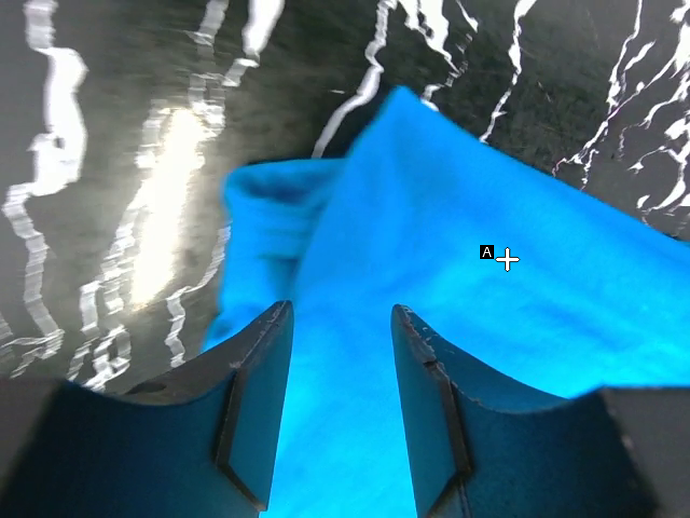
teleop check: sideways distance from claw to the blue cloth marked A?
right by 6.3 cm
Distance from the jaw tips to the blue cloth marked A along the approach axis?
2.3 cm
